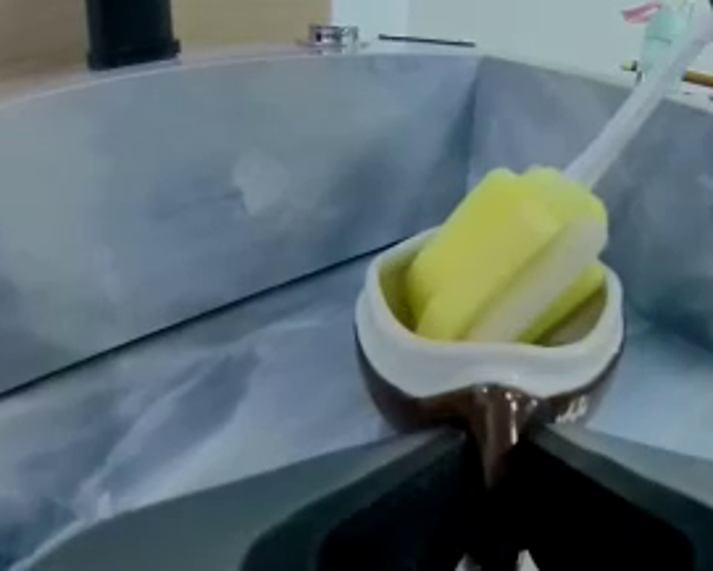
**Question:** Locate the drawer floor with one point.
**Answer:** I can't tell, because I don't see any drawer floor.

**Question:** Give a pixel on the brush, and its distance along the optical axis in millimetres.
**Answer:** (506, 251), 118 mm

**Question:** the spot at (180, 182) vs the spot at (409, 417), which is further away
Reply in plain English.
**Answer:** Between the spot at (409, 417) and the spot at (180, 182), the one that lies farther from the camera is the spot at (180, 182).

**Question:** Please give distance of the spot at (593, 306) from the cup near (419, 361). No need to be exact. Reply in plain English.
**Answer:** The segment joining the spot at (593, 306) and the cup near (419, 361) has a length of 59 mm.

